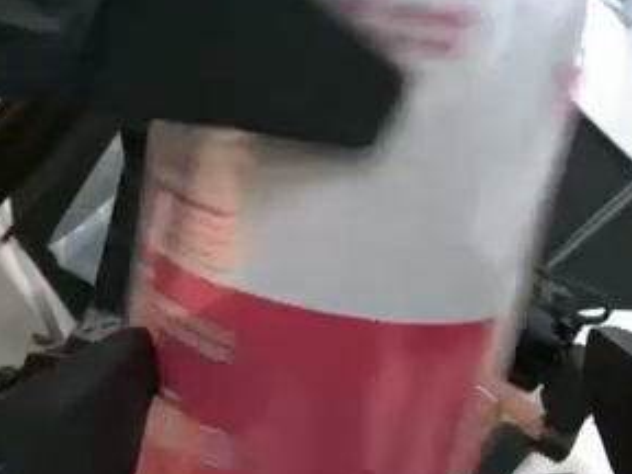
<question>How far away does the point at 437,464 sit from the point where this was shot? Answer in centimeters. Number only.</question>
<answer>11.3</answer>
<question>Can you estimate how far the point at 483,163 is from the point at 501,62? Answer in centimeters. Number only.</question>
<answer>1.4</answer>
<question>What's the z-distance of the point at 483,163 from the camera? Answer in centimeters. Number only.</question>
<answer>9.8</answer>
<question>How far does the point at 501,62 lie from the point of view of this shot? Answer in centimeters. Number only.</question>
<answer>9.3</answer>
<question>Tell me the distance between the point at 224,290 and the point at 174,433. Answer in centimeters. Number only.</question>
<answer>2.5</answer>
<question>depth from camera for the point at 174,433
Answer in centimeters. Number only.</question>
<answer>10.8</answer>
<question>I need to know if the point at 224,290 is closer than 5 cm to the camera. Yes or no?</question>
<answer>No</answer>
